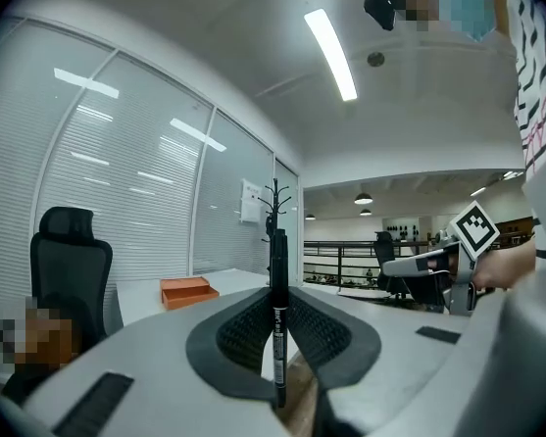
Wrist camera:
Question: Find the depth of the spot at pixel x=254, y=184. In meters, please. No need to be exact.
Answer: Estimated at 1.80 m.

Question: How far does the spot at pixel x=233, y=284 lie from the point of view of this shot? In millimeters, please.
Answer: It's roughly 941 mm from the lens.

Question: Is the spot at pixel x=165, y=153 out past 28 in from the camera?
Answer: Yes.

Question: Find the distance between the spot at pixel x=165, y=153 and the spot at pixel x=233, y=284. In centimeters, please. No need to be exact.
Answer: Estimated: 109 cm.

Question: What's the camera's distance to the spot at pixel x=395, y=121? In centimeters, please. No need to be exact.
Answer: I'd say 212 cm.

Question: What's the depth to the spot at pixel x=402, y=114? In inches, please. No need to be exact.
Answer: The camera is 79 in from the spot at pixel x=402, y=114.

